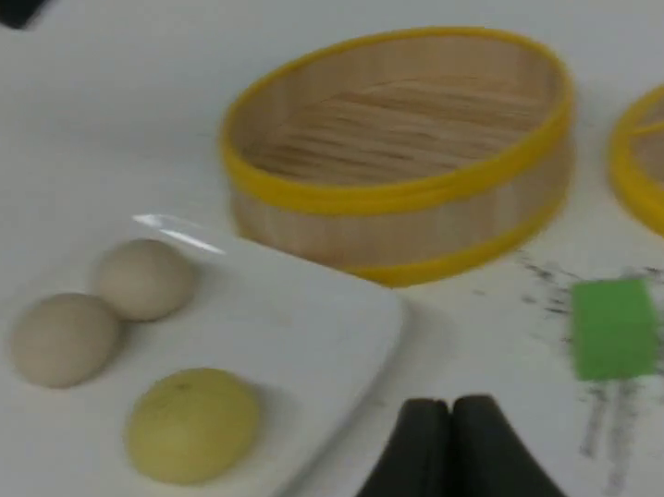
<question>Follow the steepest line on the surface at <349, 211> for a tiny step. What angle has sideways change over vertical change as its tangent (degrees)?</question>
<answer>Approx. 3°</answer>
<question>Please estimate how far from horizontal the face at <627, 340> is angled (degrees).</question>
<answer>Approx. 89°</answer>
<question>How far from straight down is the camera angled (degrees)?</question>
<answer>Approx. 56°</answer>
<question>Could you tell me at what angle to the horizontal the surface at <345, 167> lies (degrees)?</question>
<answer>Approx. 1°</answer>
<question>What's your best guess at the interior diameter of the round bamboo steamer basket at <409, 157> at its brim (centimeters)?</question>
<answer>Approx. 21.5 cm</answer>
